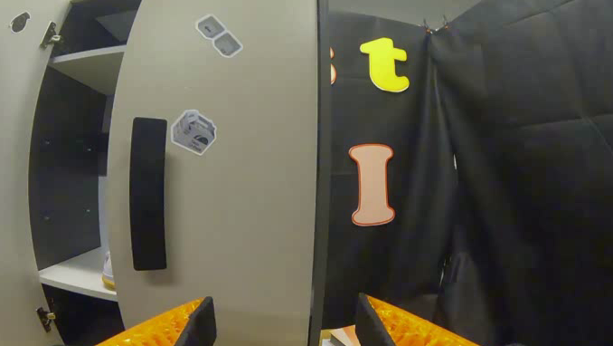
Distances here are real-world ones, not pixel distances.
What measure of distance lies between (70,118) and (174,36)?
0.387m

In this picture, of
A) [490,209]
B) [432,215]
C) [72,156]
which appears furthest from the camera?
[432,215]

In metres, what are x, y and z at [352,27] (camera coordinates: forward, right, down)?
(1.086, 0.205, -0.703)

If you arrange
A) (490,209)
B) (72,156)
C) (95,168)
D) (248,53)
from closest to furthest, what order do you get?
(248,53) < (72,156) < (95,168) < (490,209)

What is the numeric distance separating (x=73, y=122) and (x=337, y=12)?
1111mm

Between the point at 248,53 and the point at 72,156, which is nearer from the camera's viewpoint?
the point at 248,53

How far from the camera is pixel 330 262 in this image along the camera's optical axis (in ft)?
3.288

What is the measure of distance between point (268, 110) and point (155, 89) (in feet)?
0.457

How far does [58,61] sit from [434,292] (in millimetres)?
1417

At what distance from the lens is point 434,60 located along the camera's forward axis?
1080mm

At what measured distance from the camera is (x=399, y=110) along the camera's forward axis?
107.6 centimetres

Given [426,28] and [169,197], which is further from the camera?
[426,28]

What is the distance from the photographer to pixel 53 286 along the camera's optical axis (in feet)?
1.040

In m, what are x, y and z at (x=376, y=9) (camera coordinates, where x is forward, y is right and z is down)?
(1.109, 0.335, -0.851)

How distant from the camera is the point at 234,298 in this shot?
1.028ft

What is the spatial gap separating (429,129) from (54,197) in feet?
3.945

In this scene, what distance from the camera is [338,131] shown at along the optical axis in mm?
1030

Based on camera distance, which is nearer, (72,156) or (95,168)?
(72,156)

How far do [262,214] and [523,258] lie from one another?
80.4 cm

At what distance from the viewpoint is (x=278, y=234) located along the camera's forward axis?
1.134ft

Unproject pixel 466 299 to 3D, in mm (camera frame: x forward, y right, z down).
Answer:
(843, 595, 511)

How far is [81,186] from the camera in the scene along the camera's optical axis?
0.512 m

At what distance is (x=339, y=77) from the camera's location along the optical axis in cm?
105.2
